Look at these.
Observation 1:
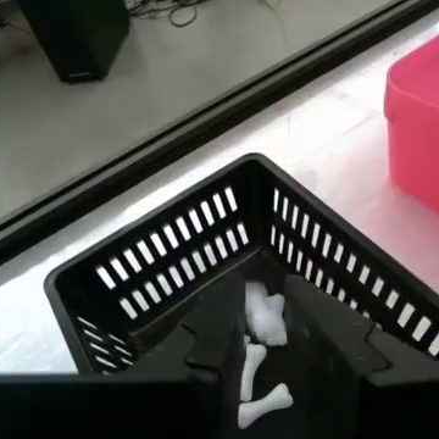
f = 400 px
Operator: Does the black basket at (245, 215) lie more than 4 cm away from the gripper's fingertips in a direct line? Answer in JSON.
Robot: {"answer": true}
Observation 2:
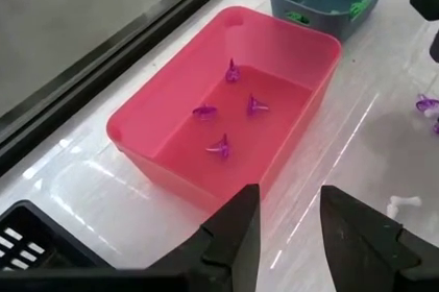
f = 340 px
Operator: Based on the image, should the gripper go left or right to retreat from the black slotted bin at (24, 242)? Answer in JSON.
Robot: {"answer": "right"}
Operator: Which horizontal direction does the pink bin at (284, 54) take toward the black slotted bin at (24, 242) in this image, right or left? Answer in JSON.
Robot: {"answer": "left"}
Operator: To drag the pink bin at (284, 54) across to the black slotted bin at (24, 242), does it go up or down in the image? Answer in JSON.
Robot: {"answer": "down"}
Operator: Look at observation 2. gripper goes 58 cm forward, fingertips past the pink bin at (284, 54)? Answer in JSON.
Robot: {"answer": true}
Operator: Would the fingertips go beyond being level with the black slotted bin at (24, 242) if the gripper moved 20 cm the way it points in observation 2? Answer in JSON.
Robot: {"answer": true}
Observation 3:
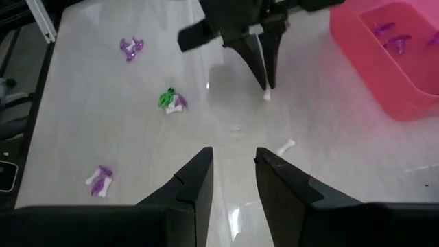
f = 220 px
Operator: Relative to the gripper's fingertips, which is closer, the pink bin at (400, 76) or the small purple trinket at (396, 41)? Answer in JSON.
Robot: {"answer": "pink bin"}
